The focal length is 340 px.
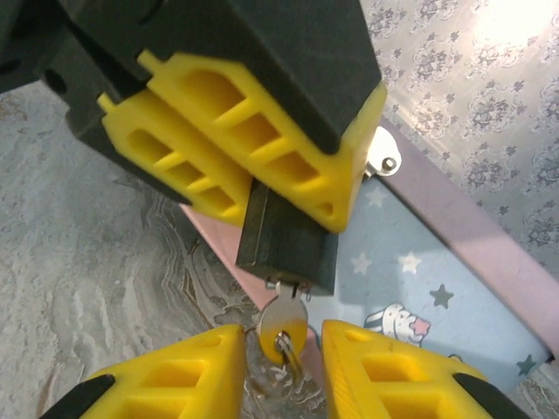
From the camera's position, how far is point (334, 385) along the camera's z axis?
0.253 feet

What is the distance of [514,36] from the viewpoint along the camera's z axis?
451 millimetres

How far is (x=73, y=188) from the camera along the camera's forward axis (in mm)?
204

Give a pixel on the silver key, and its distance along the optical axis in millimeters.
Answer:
(284, 316), 93 millimeters

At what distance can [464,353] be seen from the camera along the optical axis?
0.101 metres

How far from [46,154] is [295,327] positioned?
0.657 feet

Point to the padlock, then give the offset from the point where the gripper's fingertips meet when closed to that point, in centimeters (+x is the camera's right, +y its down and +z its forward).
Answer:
[289, 240], offset (0.1, -2.8, -0.8)

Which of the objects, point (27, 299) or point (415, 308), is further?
point (27, 299)

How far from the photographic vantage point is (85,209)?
7.82 inches

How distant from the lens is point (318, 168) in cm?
7.3

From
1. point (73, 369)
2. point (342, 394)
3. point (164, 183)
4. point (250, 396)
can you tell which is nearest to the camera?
point (342, 394)

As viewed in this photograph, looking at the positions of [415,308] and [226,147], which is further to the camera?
[415,308]

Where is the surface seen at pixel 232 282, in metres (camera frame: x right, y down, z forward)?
(-0.030, 0.046, 0.214)

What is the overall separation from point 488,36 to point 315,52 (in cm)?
54.0

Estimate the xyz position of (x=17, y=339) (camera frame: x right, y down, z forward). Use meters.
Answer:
(-0.112, 0.055, 0.144)

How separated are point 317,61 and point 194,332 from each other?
6.33 inches

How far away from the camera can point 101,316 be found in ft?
0.543

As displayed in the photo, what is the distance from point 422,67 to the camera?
1.758 ft
